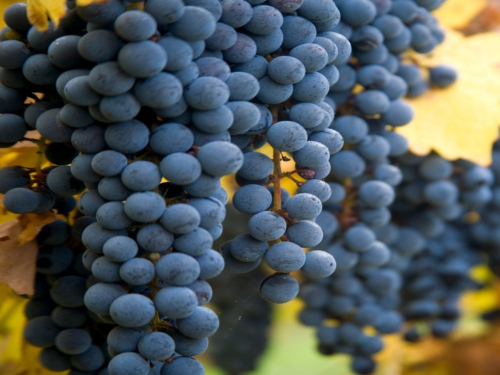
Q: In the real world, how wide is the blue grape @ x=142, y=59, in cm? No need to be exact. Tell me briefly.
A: 1 centimetre wide.
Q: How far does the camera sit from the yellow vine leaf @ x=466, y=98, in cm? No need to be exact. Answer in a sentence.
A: It's 34 centimetres away.
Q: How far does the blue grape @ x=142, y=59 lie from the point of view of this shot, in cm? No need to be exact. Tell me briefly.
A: Maybe 22 centimetres.
